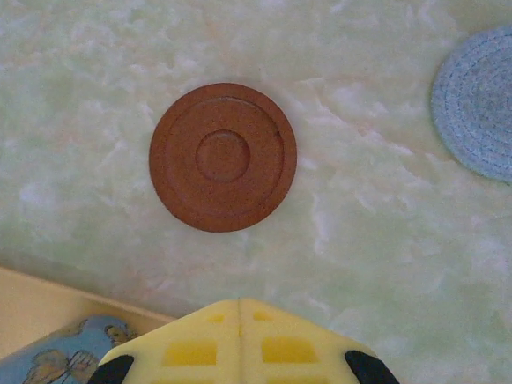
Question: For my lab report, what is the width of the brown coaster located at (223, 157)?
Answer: about 10.9cm

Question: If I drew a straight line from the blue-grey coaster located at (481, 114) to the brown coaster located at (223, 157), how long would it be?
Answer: about 18.2cm

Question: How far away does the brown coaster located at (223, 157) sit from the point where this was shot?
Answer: about 25.4cm

